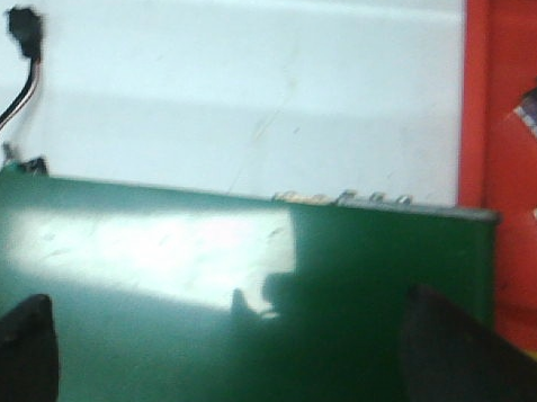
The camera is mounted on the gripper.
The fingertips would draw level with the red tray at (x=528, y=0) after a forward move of 28.2 centimetres.
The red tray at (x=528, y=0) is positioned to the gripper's right.
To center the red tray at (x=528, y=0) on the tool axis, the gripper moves 19.0 centimetres right and 5.4 centimetres up.
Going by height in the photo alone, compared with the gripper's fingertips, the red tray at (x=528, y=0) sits higher.
